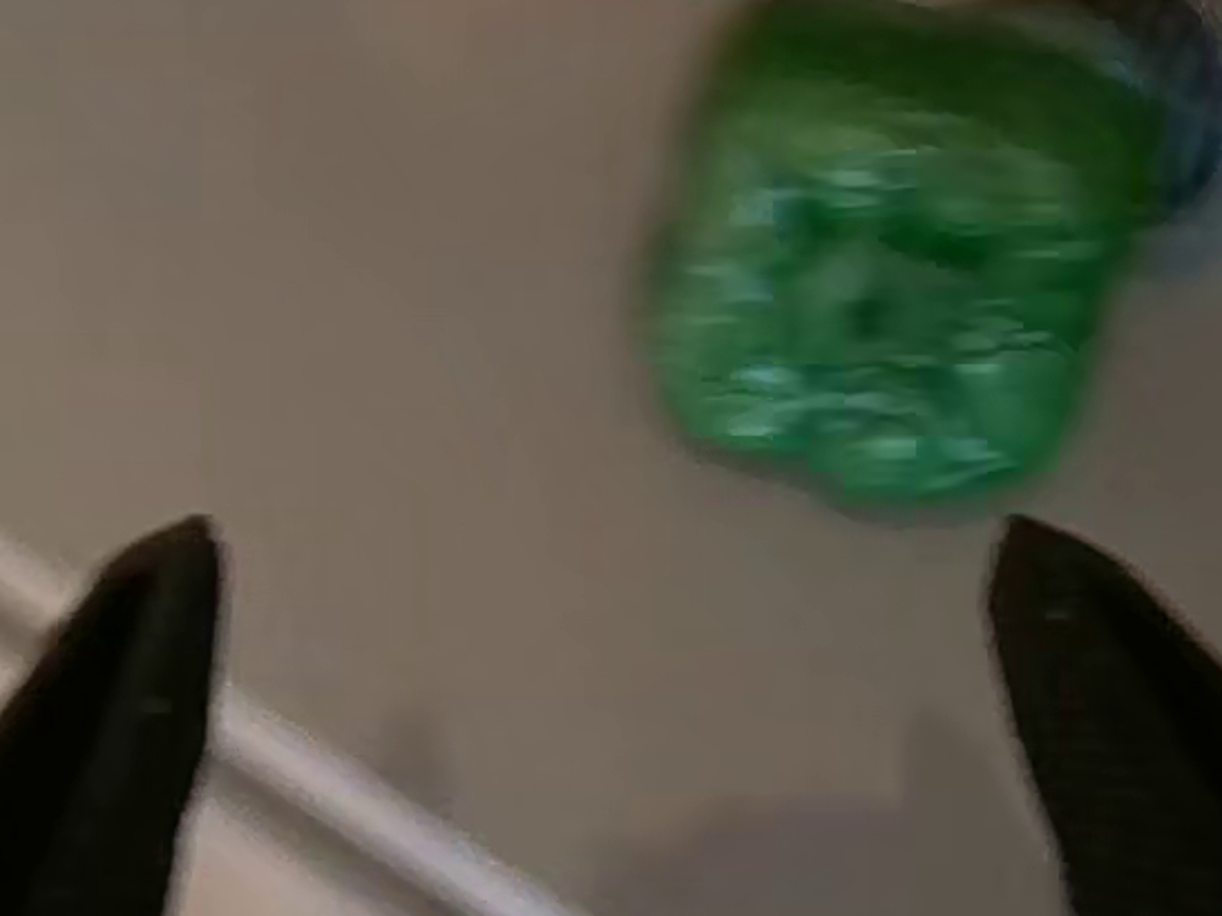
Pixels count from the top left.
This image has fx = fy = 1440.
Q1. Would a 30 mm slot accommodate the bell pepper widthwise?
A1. No.

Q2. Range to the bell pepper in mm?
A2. 217

